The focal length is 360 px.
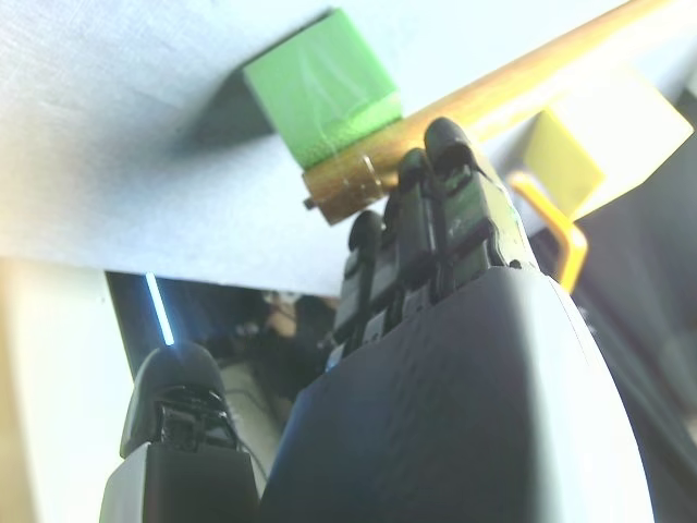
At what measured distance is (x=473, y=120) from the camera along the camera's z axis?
160 mm

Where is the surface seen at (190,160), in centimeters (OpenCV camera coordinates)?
(-10.7, -6.9, 20.9)

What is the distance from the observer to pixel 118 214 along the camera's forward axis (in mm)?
215

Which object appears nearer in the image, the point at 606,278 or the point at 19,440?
the point at 19,440

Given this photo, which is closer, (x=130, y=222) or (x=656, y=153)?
(x=130, y=222)

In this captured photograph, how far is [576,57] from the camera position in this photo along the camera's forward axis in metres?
0.161

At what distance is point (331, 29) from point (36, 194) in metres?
0.169

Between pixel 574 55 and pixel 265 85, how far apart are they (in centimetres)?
14.1

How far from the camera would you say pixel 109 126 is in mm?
170

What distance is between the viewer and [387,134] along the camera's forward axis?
0.516 feet

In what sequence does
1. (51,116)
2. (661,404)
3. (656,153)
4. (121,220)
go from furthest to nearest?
(661,404) → (656,153) → (121,220) → (51,116)

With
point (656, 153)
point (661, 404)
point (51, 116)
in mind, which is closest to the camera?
point (51, 116)

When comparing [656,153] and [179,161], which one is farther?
[656,153]

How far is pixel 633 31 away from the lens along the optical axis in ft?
0.526

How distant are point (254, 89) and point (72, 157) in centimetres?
9.7

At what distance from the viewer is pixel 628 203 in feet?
2.218

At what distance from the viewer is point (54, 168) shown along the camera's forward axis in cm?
17.3

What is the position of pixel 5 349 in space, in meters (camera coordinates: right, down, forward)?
(-0.378, 0.073, 0.360)

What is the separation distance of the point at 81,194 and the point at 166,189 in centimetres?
4.2

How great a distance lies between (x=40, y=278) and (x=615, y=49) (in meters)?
0.563

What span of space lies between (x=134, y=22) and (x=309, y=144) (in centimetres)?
8.2

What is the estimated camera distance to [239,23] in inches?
6.25

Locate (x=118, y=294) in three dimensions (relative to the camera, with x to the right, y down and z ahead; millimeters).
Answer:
(-342, 22, 480)
